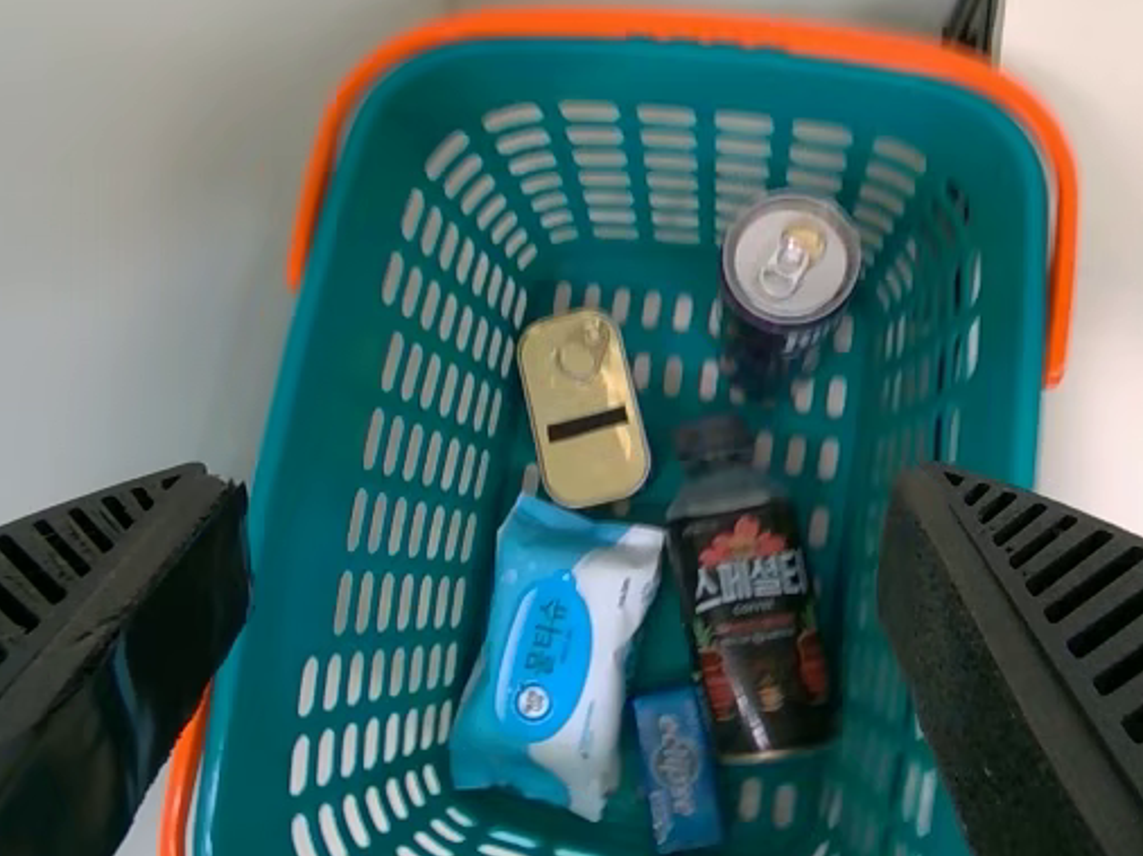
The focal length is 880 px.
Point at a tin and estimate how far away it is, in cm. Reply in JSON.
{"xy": [583, 409], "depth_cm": 45.7}
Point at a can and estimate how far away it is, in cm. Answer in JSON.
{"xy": [789, 263], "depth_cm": 35.1}
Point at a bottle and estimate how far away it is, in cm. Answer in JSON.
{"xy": [751, 606], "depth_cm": 41.0}
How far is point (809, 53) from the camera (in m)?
0.332
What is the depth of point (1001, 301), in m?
0.311
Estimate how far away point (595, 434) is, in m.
0.454
